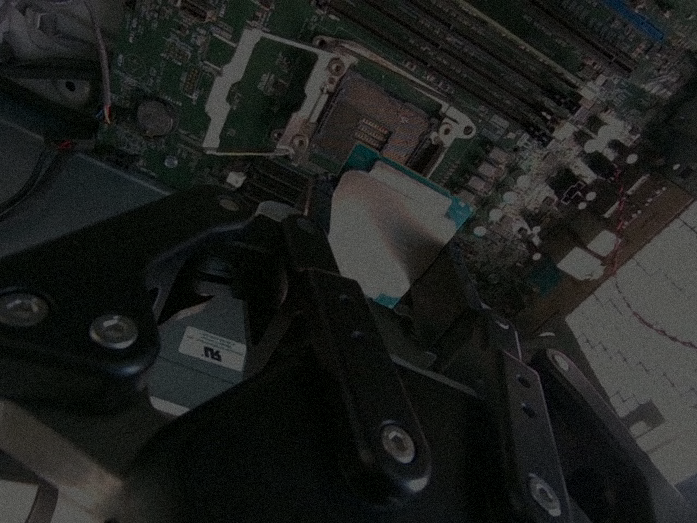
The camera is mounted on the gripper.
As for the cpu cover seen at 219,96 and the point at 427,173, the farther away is the point at 427,173.
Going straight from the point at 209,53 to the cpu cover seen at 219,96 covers 6.1 centimeters.
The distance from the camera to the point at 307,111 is 23.5 centimeters.
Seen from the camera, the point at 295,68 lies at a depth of 23.1 centimeters.
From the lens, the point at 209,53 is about 22.8 centimeters away.
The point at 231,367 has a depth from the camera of 19.8 centimeters.
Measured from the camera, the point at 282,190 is 27.0 centimeters away.
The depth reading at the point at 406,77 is 22.9 centimeters.
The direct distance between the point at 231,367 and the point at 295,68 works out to 15.8 centimeters.
